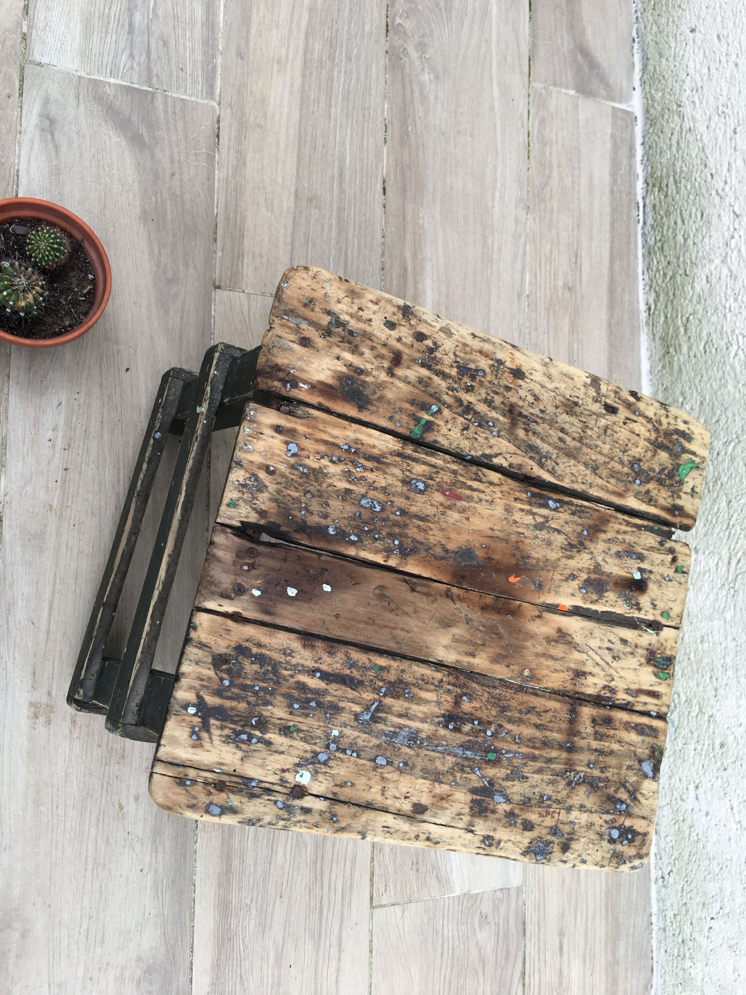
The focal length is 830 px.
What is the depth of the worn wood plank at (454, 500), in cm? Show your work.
Endpoints: (233, 455), (687, 583)
Physical size ≈ 33.5 cm
Size in the image = sqrt((687 - 233)^2 + (583 - 455)^2) = 472 px
Distance = focal length * physical size / size in the image = 830 * 33.5 / 472 = 58.9 cm
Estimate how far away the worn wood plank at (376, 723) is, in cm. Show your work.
Endpoints: (169, 706), (652, 819)
Physical size ≈ 34.0 cm
Size in the image = sqrt((652 - 169)^2 + (819 - 706)^2) = 496 px
Distance = focal length * physical size / size in the image = 830 * 34.0 / 496 = 56.9 cm
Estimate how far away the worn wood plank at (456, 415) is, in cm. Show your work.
Endpoints: (268, 321), (704, 475)
Physical size ≈ 33.6 cm
Size in the image = sqrt((704 - 268)^2 + (475 - 321)^2) = 462 px
Distance = focal length * physical size / size in the image = 830 * 33.6 / 462 = 60.4 cm
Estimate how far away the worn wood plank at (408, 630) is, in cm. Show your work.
Endpoints: (205, 566), (673, 672)
Physical size ≈ 33.6 cm
Size in the image = sqrt((673 - 205)^2 + (672 - 566)^2) = 480 px
Distance = focal length * physical size / size in the image = 830 * 33.6 / 480 = 58.1 cm
